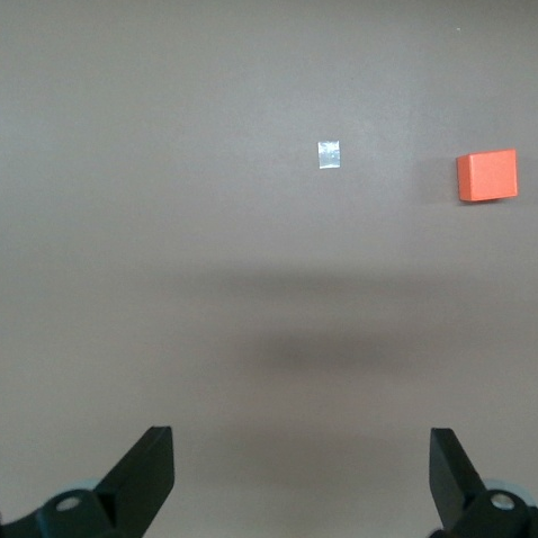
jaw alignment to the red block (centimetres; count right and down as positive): (+17.5, -14.1)
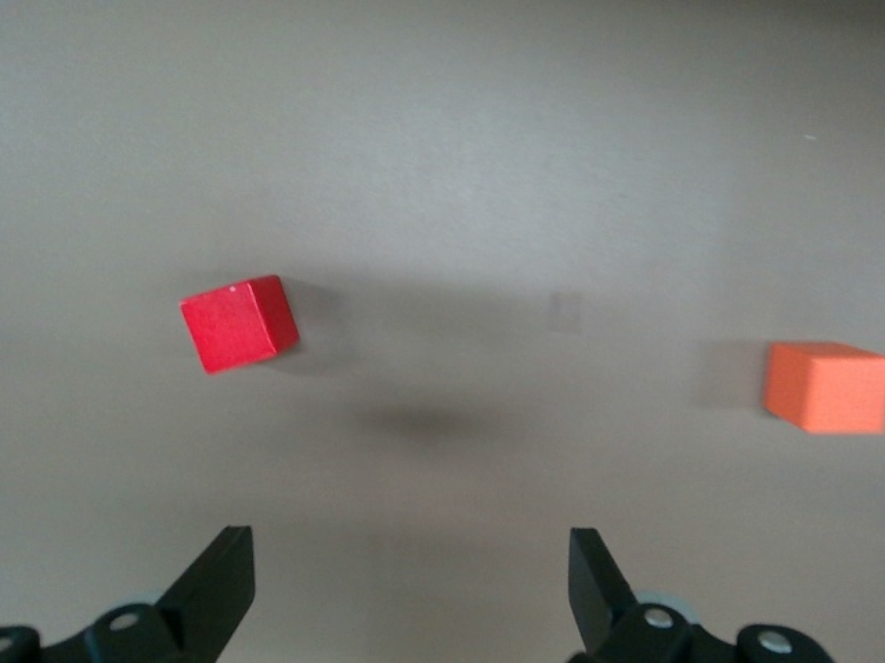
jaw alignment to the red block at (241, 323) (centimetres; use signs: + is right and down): (-11.7, -5.6)
